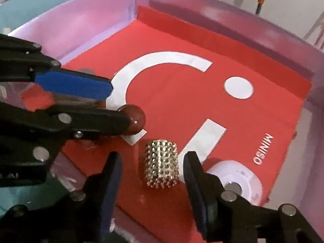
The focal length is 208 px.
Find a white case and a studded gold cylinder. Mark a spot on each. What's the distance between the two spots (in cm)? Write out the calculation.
White case: at (236, 178), depth ≈ 12.7 cm
Studded gold cylinder: at (161, 164), depth ≈ 13.5 cm
Difference across the image ≈ 5.2 cm
Depth difference = 13.5 - 12.7 = 0.8 cm
Total distance = √(difference across the image² + depth difference²) = √(5.2² + 0.8²) = 5.3 cm
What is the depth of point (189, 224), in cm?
13.0
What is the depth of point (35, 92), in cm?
20.8
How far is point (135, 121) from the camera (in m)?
0.165
